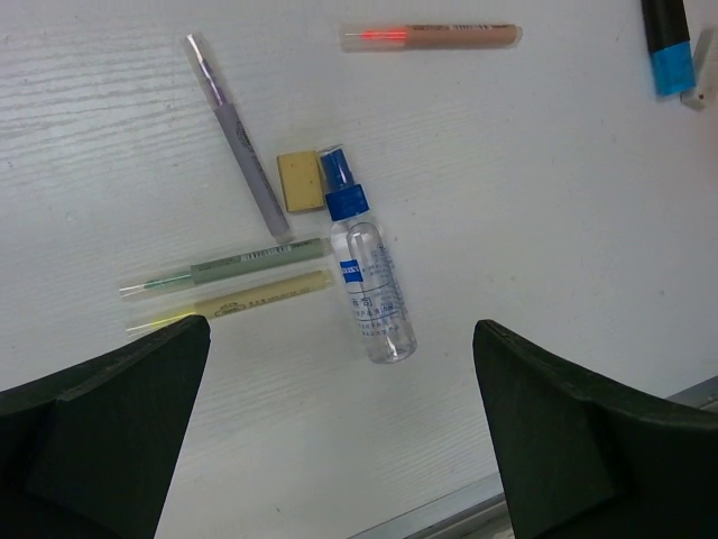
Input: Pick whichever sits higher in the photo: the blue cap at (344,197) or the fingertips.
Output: In the photo, the blue cap at (344,197) appears higher than the fingertips.
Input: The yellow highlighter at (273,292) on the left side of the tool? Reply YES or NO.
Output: YES
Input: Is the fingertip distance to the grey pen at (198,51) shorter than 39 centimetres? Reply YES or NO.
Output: YES
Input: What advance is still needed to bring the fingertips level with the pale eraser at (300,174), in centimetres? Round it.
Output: Something like 12 centimetres.
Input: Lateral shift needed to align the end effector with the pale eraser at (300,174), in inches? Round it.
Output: 1 inch to the left to line up with the pale eraser at (300,174).
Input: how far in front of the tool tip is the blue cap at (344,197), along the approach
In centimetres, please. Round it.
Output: The blue cap at (344,197) is 11 centimetres ahead.
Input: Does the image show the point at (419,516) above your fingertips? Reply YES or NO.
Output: NO.
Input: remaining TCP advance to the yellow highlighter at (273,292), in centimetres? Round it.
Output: Looks like 8 centimetres.
